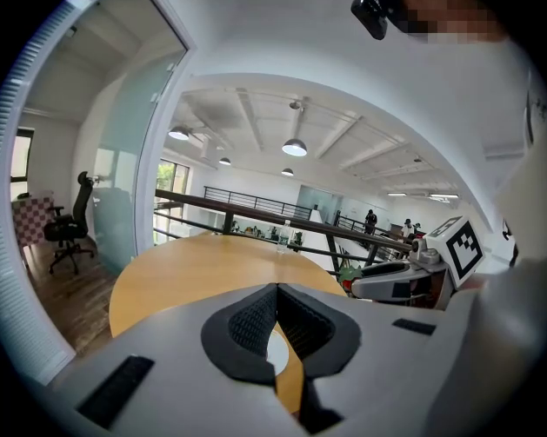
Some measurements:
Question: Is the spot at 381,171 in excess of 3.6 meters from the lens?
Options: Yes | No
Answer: Yes

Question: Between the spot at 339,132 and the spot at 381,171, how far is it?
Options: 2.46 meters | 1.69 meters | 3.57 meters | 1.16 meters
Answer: 3.57 meters

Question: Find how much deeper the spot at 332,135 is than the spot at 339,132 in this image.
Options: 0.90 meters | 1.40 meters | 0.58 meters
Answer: 0.58 meters

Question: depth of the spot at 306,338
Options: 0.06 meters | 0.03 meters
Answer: 0.06 meters

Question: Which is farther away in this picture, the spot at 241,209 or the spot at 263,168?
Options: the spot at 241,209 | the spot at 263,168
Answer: the spot at 263,168

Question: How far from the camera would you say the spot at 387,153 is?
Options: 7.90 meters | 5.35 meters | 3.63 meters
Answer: 3.63 meters

